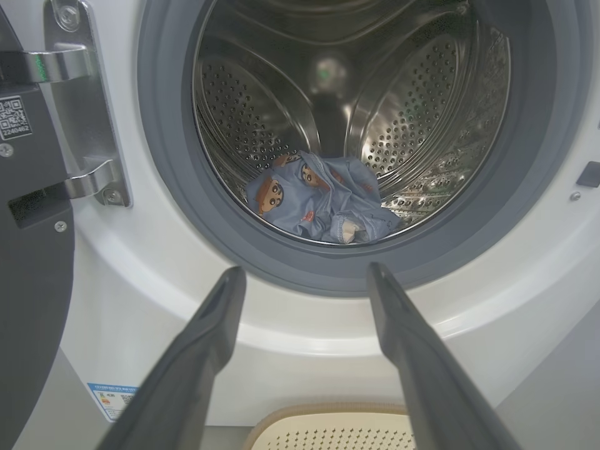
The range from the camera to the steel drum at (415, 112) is 543 millimeters.
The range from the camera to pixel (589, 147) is 224 millimeters.
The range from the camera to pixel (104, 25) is 178 millimeters.
